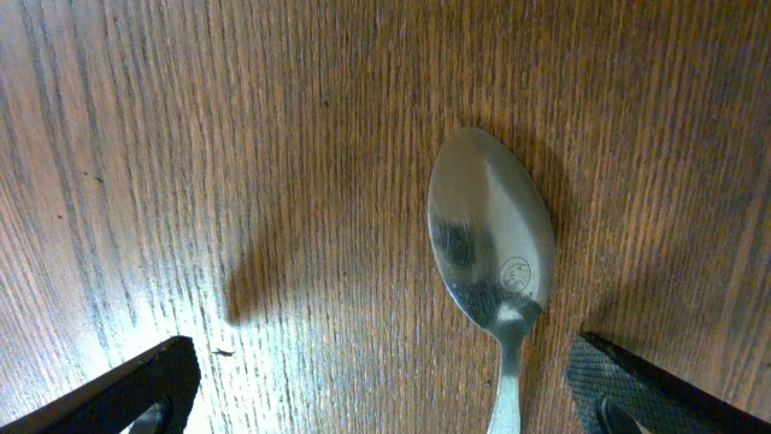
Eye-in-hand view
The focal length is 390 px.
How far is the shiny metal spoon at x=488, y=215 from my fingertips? Approximately 0.043 metres.
